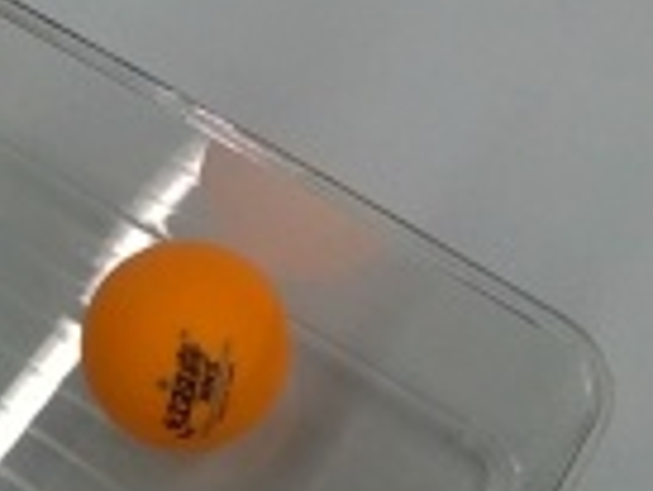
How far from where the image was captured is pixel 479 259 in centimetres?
23.7

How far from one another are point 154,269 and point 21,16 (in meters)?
0.10

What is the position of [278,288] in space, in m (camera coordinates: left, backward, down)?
(0.011, -0.235, 0.010)

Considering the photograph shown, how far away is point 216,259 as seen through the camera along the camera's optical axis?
7.54 inches

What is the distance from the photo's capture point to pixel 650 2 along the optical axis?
259mm

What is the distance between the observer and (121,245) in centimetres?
23.8

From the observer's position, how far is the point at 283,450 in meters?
0.22

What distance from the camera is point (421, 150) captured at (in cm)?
24.7

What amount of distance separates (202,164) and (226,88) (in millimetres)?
21

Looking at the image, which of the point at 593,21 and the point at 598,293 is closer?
the point at 598,293

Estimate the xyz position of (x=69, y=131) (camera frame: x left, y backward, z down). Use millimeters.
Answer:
(64, -250, -28)

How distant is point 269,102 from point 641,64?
8.9cm

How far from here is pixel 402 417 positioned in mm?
225

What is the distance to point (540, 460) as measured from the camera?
222 mm

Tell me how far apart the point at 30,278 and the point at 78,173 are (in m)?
0.03

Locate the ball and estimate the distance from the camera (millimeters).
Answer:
[188, 345], 183 millimeters

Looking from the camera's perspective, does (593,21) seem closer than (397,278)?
No
